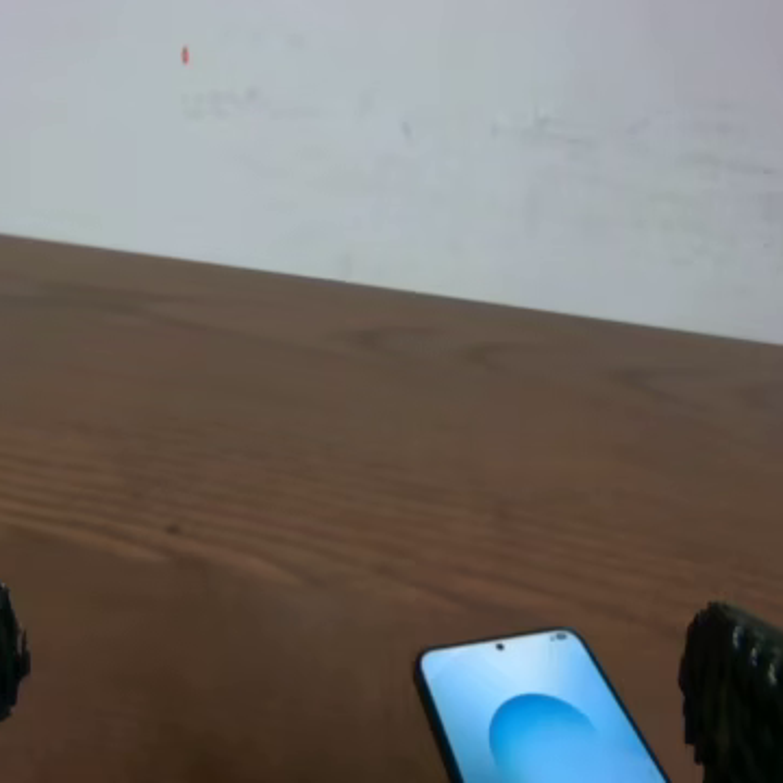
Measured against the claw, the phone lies right.
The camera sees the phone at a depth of 10.4 inches.
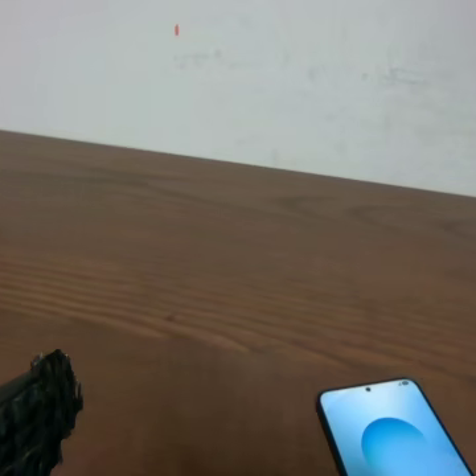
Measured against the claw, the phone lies right.
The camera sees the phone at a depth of 10.5 inches.
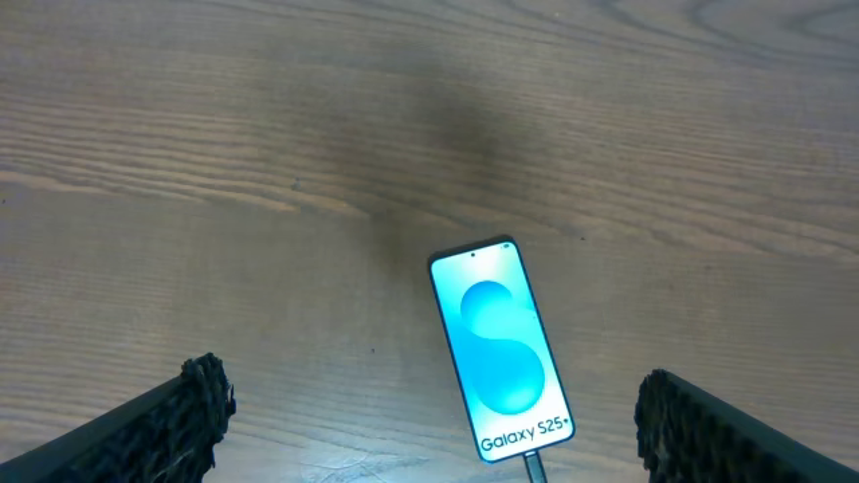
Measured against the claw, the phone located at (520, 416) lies right.
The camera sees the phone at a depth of 12.7 inches.
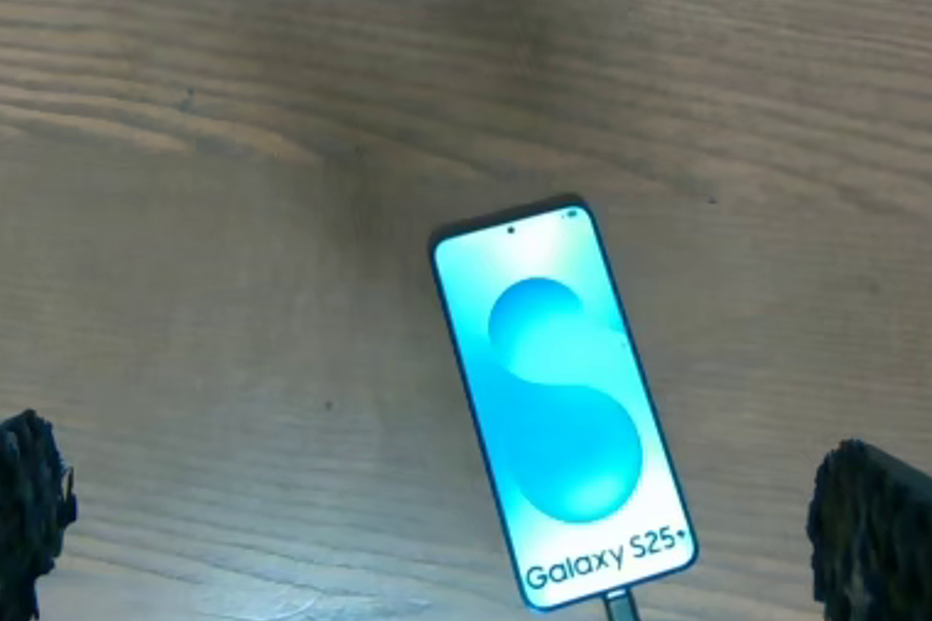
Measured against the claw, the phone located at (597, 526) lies right.
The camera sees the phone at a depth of 12.7 inches.
